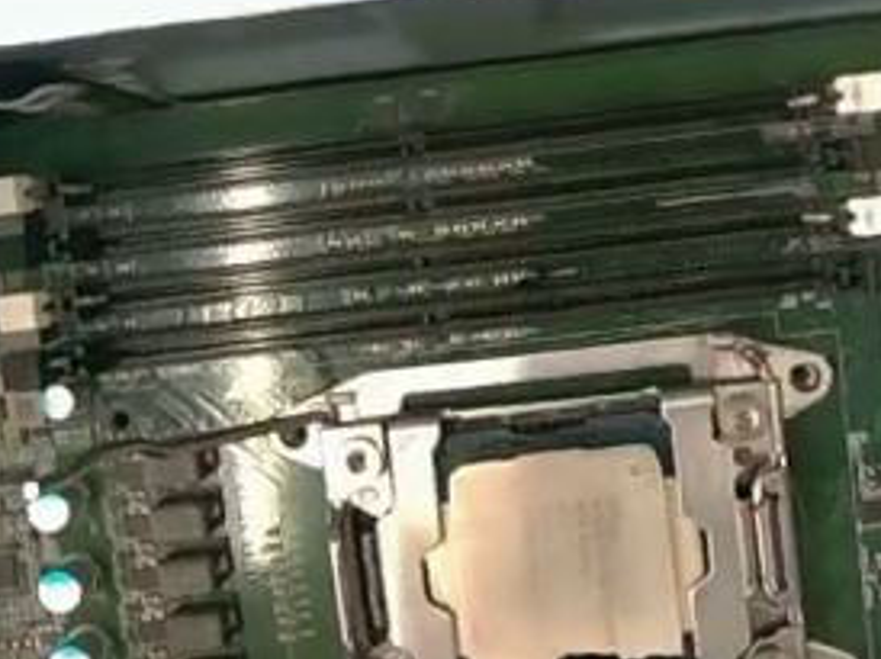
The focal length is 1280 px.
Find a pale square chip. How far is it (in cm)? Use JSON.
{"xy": [570, 554], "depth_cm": 22.6}
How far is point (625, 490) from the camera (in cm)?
22.5
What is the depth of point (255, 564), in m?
0.236
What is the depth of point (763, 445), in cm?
22.7
